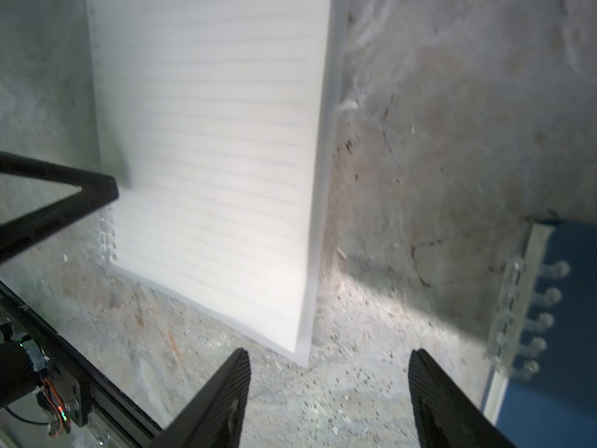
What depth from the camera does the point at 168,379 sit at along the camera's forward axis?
231 mm

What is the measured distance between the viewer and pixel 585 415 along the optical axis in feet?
0.28

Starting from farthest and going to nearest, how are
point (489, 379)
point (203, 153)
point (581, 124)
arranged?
point (203, 153), point (489, 379), point (581, 124)

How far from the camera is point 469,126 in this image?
0.09 meters

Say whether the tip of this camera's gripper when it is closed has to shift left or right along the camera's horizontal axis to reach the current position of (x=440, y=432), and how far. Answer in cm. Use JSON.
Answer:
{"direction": "right", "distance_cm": 3.2}

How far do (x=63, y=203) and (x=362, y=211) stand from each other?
0.577 ft

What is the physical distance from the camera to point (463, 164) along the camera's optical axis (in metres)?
0.09

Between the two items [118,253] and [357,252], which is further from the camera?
[118,253]

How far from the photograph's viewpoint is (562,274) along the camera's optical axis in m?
0.08

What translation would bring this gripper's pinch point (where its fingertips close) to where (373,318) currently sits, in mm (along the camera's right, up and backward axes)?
(28, 5, -30)

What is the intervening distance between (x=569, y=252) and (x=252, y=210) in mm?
140

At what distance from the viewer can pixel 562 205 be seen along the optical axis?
8.1 cm

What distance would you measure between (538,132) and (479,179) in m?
0.02

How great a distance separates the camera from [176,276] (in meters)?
0.20

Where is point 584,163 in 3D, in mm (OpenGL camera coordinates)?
(98, 19, -76)

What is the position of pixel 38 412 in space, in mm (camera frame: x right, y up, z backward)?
(-292, -199, -323)

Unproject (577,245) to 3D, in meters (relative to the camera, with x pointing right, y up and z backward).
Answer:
(0.097, -0.007, -0.078)

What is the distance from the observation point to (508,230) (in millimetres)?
90

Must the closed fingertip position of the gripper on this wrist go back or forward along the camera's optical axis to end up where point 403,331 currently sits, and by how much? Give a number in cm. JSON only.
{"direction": "forward", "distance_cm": 2.3}

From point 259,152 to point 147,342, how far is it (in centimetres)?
19.7

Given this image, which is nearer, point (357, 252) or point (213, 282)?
point (357, 252)

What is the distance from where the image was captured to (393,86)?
101 millimetres

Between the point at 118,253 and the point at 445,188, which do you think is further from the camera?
the point at 118,253

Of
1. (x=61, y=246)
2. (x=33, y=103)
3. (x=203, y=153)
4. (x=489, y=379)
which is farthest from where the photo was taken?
(x=61, y=246)

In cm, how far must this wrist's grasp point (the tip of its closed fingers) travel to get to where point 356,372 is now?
5.2

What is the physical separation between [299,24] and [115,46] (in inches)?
5.52

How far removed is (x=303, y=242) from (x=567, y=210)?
0.11 metres
